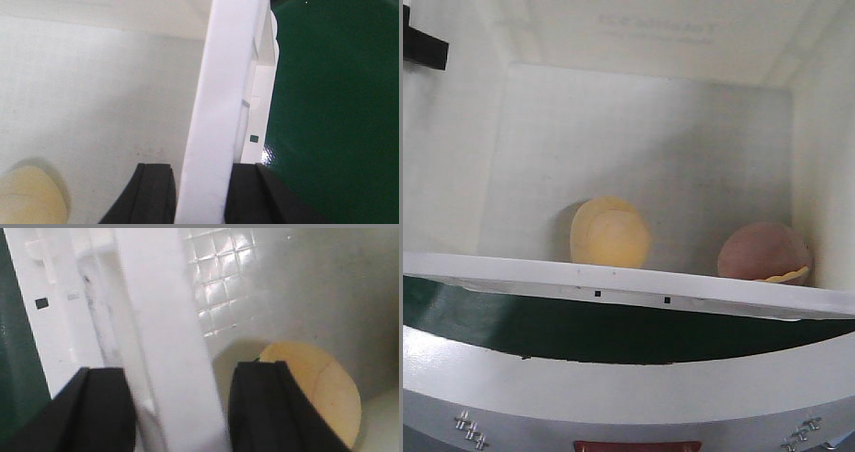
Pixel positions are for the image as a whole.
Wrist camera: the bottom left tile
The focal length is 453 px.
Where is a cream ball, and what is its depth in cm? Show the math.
Position in the image: (326, 388)
Edge pixels: (279, 341), (361, 422)
Size in pixels = √((361 - 279)² + (422 - 341)²) = 115 px
True size ≈ 8.1 cm
Distance from the camera = focal length · true size / size in pixels = 453 · 8.1 / 115 = 31.9 cm
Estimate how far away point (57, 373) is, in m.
0.344
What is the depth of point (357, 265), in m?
0.417
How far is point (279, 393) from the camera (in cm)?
9.1
